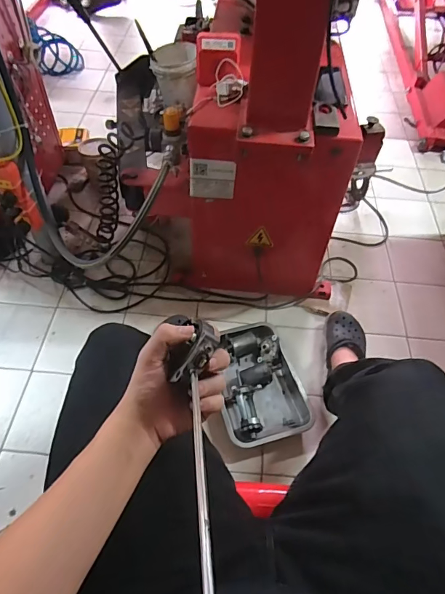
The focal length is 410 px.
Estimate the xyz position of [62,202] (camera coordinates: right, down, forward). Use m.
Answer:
(-0.582, -0.342, 1.475)

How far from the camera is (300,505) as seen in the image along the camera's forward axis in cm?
42.7

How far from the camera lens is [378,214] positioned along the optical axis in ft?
4.924

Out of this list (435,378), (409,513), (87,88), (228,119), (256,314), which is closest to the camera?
(409,513)

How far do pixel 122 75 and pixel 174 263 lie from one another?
60.5cm

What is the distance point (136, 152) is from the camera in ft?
3.545

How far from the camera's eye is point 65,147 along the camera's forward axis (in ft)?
5.058

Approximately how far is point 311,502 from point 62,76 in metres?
2.335

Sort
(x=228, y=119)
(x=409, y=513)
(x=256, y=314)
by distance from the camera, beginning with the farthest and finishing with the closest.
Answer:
(x=256, y=314) > (x=228, y=119) > (x=409, y=513)

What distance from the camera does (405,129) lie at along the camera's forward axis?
6.273ft

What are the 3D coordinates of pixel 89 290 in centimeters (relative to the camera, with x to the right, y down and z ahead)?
(-39.7, -1.8, 121.3)

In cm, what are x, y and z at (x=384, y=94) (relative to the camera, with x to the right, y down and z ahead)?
(85.5, -107.0, 214.6)

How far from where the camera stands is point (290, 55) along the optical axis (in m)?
0.713

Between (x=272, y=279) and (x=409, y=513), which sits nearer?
(x=409, y=513)

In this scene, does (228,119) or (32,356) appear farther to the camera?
(32,356)

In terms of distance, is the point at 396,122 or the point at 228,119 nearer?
the point at 228,119

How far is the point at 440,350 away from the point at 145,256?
929 millimetres

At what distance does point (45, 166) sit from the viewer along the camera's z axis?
4.889ft

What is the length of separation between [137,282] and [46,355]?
0.331m

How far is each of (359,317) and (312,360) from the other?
0.718ft

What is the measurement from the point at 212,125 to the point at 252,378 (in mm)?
592

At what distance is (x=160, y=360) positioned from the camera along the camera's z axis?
14.10 inches

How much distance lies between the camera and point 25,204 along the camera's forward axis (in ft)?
3.444
